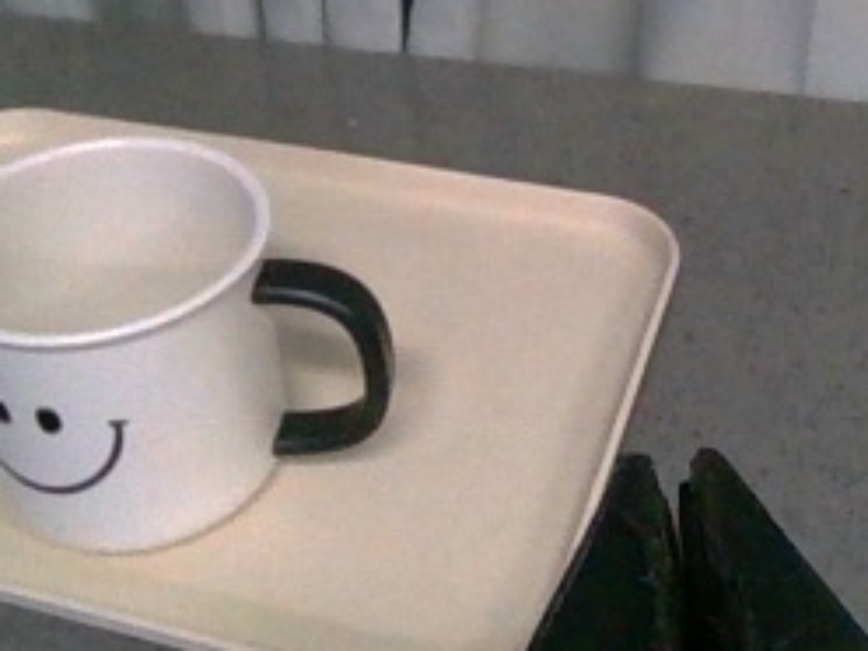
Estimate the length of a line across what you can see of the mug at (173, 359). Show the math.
Actual span ≈ 11.6 cm
Opposite edges: (82, 142), (237, 510)
Span in the image = √((237 - 82)² + (510 - 142)²) = 399 px
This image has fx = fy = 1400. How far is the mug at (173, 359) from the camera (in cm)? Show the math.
Distance from the camera = focal length · actual span / span in the image = 1400 · 11.6 / 399 = 40.7 cm
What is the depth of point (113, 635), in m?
0.38
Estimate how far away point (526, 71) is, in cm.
64.9
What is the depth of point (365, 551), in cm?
39.8
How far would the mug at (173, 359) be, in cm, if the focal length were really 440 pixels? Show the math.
Distance from the camera = focal length · actual span / span in the image = 440 · 11.6 / 399 = 12.8 cm
